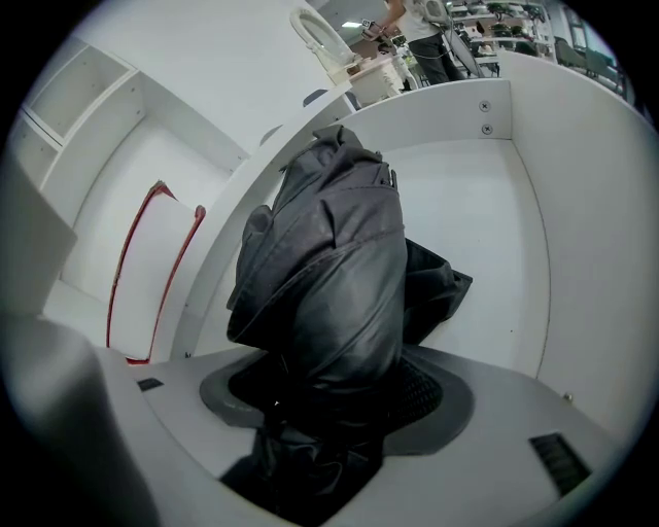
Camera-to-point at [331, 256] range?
about 7.2 cm
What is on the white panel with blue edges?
Its edges are red, not blue.
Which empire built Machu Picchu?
The Inca Empire
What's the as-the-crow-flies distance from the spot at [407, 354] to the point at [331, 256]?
about 7.0 cm
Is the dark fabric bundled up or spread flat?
It is bundled up.
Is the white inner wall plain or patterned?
Plain and smooth
